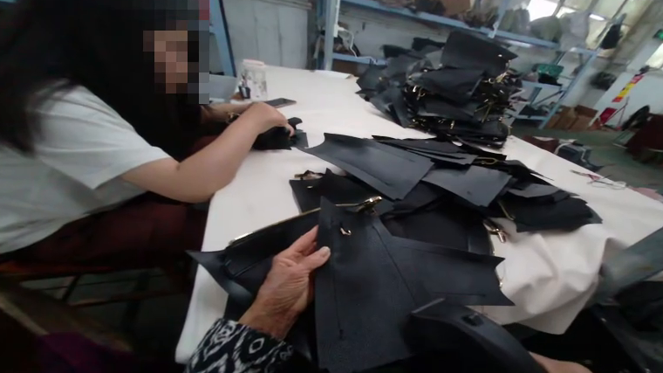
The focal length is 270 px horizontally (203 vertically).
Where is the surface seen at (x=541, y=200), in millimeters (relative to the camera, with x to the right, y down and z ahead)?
(416, 31, 469)

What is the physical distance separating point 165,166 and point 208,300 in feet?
1.137

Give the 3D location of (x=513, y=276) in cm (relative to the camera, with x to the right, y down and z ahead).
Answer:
(30.6, 20.1, 38.8)

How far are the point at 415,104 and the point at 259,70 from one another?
0.637 meters

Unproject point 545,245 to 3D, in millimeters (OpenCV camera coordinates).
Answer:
(411, 145, 439)

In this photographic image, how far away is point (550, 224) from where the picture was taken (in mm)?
462

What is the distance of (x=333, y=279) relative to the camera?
0.309 m

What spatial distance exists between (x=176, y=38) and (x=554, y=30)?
469.7cm

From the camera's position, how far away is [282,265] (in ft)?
1.020

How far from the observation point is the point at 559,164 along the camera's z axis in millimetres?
924

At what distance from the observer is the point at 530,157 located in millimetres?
950

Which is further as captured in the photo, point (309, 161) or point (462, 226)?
point (309, 161)

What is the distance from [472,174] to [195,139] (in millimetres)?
662

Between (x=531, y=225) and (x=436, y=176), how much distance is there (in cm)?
22.5

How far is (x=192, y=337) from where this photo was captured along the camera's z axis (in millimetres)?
305

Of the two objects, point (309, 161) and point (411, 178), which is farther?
point (309, 161)

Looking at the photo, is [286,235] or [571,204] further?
[571,204]

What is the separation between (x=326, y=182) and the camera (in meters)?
0.616

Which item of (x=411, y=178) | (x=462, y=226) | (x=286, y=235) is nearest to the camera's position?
(x=286, y=235)

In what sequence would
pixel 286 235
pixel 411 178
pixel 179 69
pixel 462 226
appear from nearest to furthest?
pixel 286 235, pixel 462 226, pixel 411 178, pixel 179 69

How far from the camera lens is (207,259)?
345 millimetres

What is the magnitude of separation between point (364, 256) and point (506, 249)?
30.0cm

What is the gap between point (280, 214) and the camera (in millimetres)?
523
